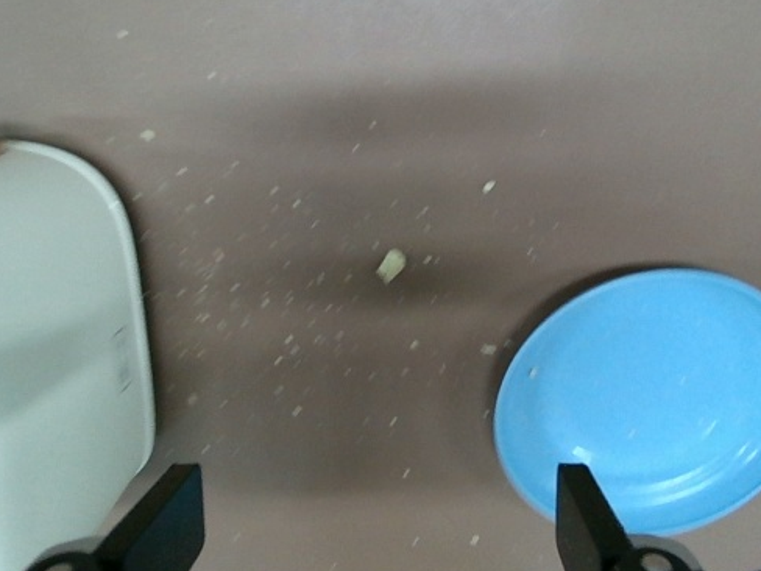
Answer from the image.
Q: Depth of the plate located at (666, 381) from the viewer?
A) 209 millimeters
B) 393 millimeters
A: B
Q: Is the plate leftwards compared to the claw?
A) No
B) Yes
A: A
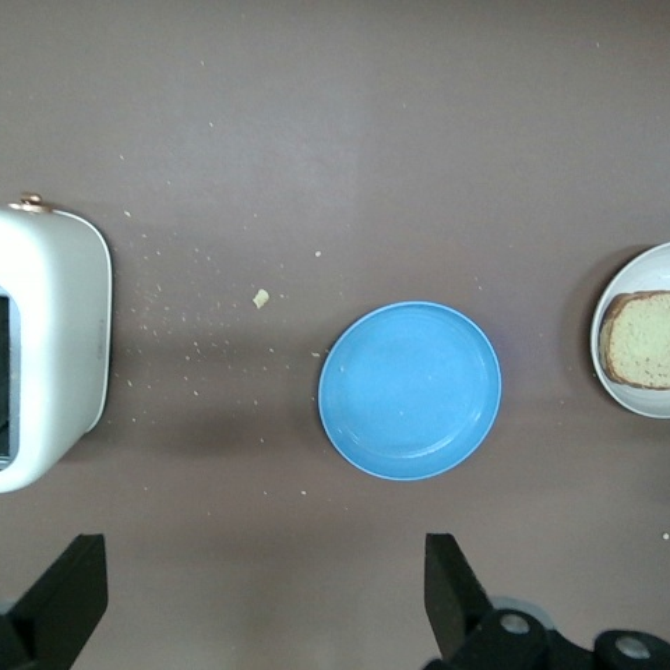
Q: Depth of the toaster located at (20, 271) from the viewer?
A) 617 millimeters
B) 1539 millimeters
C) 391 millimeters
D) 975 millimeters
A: C
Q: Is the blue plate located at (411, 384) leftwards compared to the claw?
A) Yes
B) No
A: B
